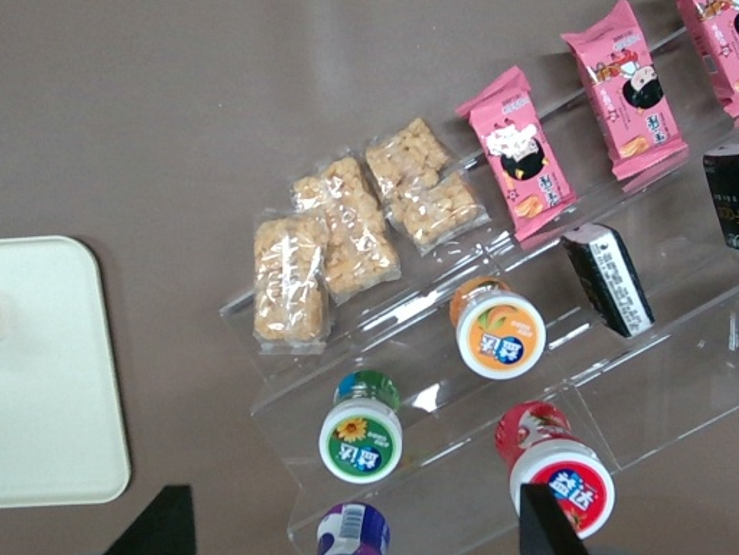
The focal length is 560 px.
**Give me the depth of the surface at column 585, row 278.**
approximately 38.3 cm

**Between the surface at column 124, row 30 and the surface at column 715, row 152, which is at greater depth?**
the surface at column 124, row 30

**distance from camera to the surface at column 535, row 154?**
approximately 42.5 cm

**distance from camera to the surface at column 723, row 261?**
approximately 49.0 cm

